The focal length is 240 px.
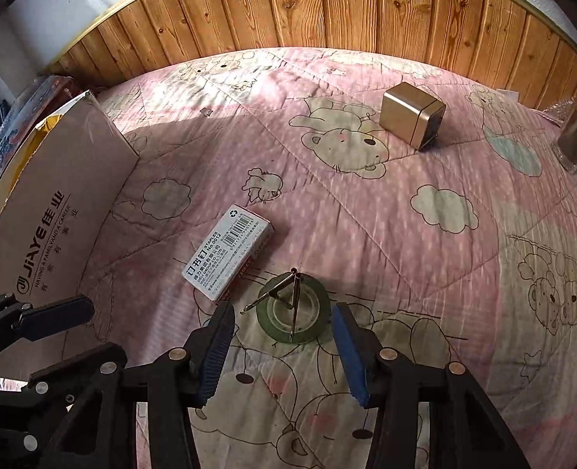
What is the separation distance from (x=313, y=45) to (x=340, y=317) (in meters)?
0.462

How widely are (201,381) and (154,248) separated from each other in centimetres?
16.1

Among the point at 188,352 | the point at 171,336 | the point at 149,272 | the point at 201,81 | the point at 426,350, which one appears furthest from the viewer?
the point at 201,81

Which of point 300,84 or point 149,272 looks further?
point 300,84

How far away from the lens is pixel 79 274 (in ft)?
0.609

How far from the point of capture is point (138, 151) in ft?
0.868

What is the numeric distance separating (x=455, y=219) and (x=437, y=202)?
2.2 cm

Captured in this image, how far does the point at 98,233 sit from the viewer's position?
21.0 cm

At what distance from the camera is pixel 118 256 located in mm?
195

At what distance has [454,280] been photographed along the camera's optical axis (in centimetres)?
14.7

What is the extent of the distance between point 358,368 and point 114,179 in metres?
0.288

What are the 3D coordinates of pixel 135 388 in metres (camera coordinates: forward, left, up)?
(0.057, 0.051, -0.051)

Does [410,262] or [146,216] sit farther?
[146,216]

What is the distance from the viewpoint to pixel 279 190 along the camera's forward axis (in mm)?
201

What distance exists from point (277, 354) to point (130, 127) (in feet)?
1.283

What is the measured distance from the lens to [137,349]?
0.152 metres

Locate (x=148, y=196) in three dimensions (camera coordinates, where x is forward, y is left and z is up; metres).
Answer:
(0.222, 0.146, 0.042)

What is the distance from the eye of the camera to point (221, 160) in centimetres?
22.5

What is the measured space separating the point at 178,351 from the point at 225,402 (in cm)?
9.1

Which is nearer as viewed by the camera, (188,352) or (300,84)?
(188,352)

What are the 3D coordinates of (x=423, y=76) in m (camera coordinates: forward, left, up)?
(0.276, -0.211, 0.248)

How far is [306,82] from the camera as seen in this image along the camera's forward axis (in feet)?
0.914

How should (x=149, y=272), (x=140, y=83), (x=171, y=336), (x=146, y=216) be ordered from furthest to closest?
(x=140, y=83) > (x=146, y=216) > (x=149, y=272) > (x=171, y=336)
